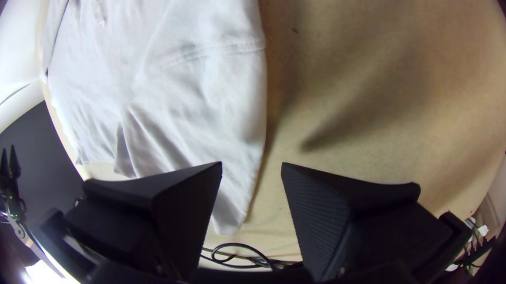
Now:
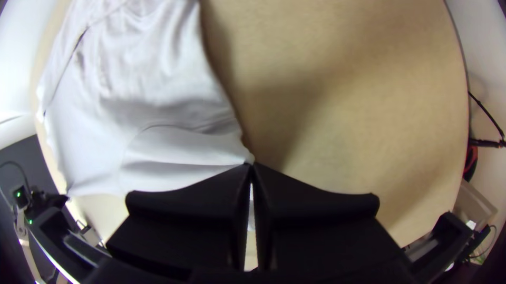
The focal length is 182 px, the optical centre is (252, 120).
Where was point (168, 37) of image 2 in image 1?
out of view
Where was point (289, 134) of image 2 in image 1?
[371, 76]
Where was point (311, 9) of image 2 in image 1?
out of view
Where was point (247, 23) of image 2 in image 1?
out of view
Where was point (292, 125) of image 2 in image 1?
[377, 63]
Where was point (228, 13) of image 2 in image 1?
out of view
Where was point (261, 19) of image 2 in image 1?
out of view
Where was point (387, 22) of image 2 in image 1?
out of view
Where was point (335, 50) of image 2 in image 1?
out of view
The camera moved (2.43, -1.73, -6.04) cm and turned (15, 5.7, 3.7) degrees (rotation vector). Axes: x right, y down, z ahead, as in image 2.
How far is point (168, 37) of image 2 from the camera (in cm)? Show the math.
Same point in image 1: out of view, so can't triangulate
Depth by eye: about 14.0 cm
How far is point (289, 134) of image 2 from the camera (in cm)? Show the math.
Same point in image 1: (371, 76)
Lens distortion: too large to triangulate
Depth by eye: about 15.3 cm
